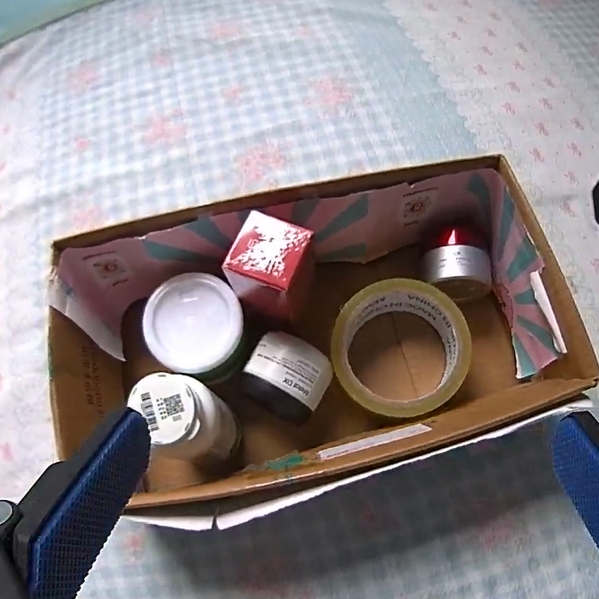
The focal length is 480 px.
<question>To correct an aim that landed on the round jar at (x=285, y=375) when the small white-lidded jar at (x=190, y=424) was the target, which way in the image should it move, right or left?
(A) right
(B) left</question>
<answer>(B)</answer>
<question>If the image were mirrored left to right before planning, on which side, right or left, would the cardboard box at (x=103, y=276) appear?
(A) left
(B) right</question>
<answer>(B)</answer>
